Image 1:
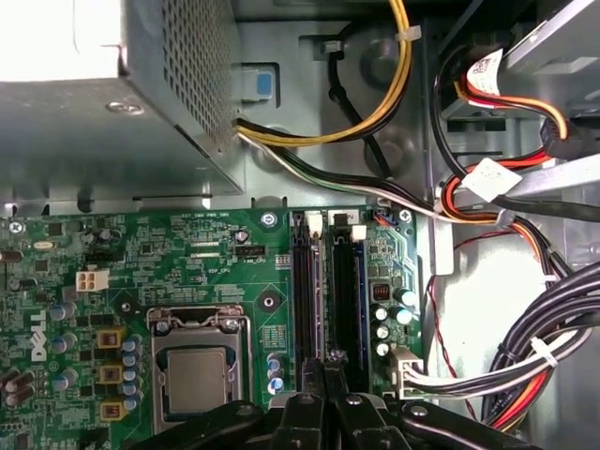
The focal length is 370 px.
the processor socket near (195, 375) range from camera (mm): 189
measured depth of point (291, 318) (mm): 196
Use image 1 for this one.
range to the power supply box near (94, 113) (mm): 71
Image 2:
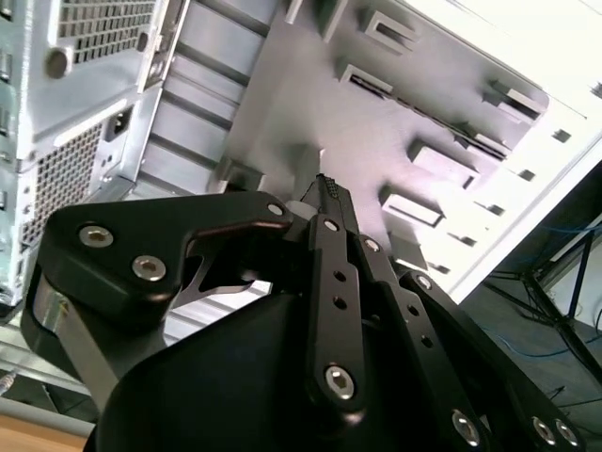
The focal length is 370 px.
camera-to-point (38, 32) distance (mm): 125
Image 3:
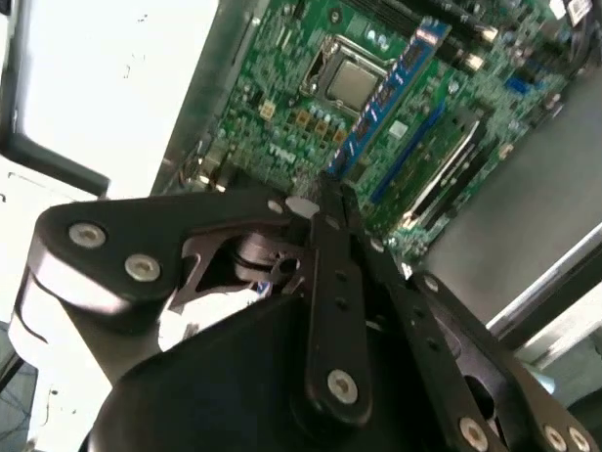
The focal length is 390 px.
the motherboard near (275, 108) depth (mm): 337
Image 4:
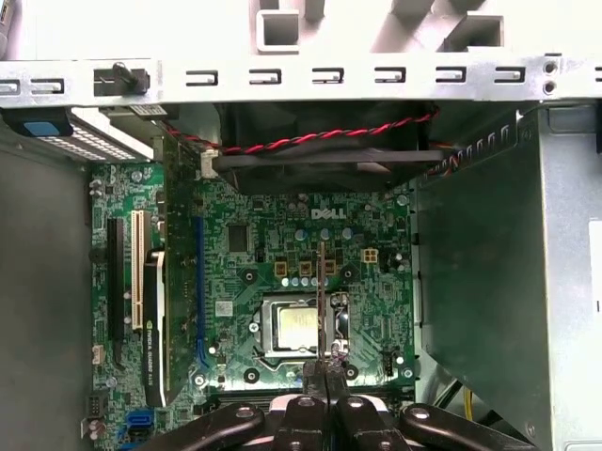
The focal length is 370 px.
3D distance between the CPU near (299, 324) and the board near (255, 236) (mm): 74
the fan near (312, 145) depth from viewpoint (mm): 142
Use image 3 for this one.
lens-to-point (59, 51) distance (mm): 185
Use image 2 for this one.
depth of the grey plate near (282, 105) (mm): 294
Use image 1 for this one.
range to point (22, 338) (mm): 193
